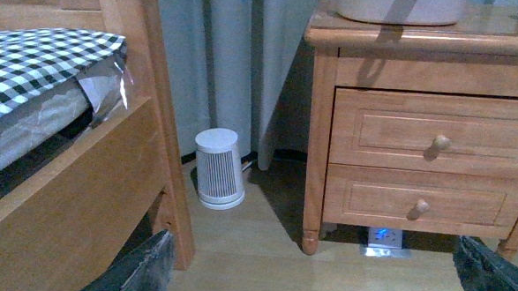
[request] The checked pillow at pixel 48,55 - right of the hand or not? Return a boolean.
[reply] false
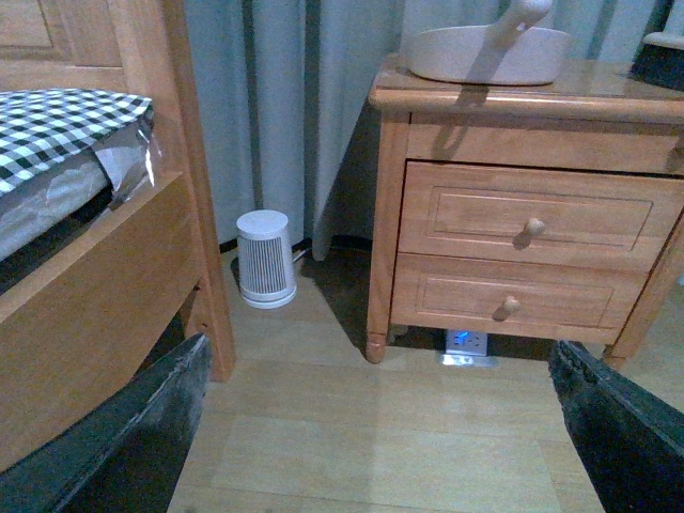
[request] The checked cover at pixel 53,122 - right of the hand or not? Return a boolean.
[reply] false
